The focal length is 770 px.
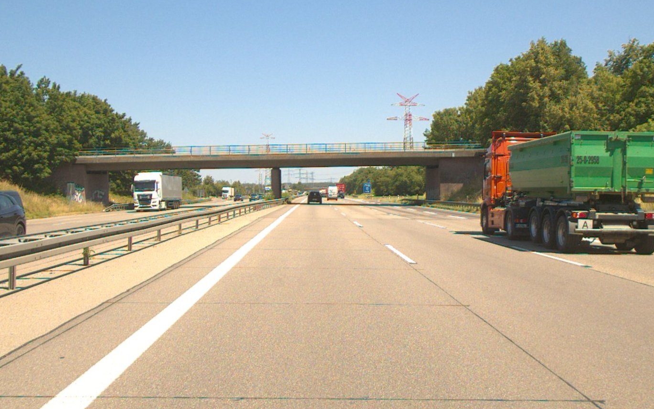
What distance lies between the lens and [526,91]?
75876mm

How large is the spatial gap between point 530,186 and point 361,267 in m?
11.0

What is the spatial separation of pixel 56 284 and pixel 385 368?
7928 millimetres

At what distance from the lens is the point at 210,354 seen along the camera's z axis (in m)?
7.38

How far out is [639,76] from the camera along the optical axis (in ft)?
238

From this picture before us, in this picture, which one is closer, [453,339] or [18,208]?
[453,339]

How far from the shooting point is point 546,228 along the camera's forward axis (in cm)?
2288

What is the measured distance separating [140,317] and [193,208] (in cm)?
2440

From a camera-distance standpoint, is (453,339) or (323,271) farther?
(323,271)

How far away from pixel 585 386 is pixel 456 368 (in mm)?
1123

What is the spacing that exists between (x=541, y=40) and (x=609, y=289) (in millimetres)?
68226

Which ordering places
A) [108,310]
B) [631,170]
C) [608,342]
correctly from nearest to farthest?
[608,342], [108,310], [631,170]

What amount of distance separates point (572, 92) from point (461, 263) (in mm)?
64600

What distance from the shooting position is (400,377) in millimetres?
6399

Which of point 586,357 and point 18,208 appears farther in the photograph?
point 18,208

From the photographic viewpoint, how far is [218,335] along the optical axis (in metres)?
8.18

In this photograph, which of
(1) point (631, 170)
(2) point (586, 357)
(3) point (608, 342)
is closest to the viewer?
(2) point (586, 357)

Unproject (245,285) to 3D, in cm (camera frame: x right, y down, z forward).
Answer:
(-133, 126, 1271)

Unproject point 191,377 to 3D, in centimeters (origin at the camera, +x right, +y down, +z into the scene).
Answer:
(-111, 135, 639)

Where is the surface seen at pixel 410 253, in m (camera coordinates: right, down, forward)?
(2.10, 1.19, 19.61)

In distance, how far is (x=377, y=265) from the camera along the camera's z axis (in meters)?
16.3

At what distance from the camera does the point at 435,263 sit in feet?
56.0

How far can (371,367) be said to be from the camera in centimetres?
684
